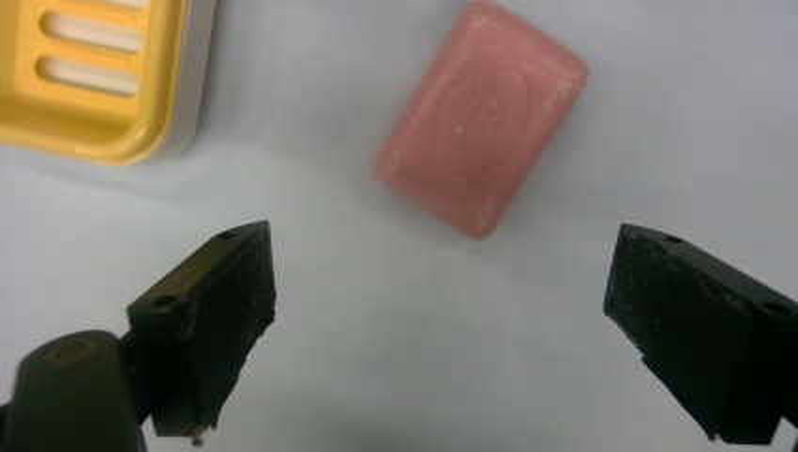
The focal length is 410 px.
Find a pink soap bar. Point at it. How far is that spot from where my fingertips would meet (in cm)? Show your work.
Where the fingertips would meet: pixel (430, 249), depth ≈ 11.2 cm
Pink soap bar: pixel (482, 117), depth ≈ 14.7 cm
Forward = object depth − fingertip depth = 14.7 − 11.2 = 3.5 cm
Right of the fingertips ≈ 2.2 cm
Down from the fingertips ≈ -4.5 cm
Distance = √(forward² + right² + down²) = √(3.5² + 2.2² + (-4.5)²) = 6.1 cm
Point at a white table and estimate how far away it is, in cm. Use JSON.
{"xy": [377, 375], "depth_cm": 19.1}
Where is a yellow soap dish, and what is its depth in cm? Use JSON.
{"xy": [95, 76], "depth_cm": 16.4}
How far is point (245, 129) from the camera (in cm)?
17.8
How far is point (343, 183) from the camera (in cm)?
18.1
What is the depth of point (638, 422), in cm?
19.3
